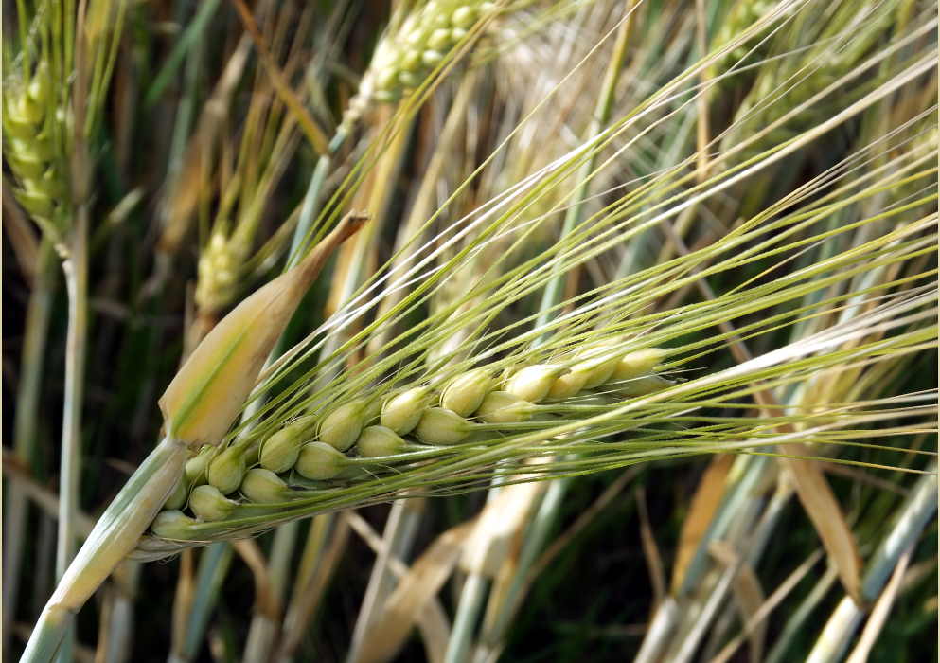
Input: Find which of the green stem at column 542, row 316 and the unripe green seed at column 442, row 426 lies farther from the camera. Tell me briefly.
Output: The green stem, by depth.
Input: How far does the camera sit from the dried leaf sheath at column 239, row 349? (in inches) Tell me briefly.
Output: It's roughly 6in from the lens.
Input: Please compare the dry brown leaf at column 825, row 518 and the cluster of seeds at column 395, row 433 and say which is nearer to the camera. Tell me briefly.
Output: the cluster of seeds
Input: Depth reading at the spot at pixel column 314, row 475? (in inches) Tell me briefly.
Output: I'd estimate 7in.
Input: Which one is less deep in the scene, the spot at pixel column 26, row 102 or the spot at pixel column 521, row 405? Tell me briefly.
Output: Looks like the spot at pixel column 521, row 405.
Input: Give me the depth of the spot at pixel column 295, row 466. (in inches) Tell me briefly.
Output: The camera is 7in from the spot at pixel column 295, row 466.
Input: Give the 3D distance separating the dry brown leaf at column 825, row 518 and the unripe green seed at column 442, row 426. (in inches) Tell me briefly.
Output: Straight line: 4in.
